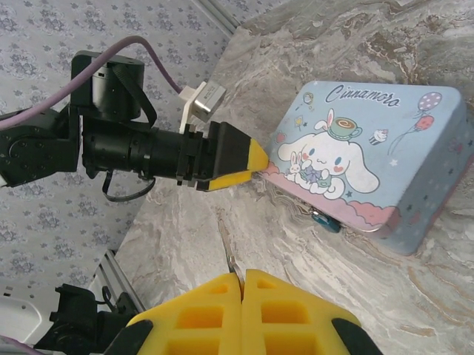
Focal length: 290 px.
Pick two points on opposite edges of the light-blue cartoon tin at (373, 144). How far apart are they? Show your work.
Physical size ≈ 17.6 cm
Edge pixels: (297, 96), (450, 193)
Apparent size = √((450 − 297)² + (193 − 96)²) = 181 px
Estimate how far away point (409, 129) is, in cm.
21.3
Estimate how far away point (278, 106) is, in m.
0.50
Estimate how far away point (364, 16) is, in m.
0.44
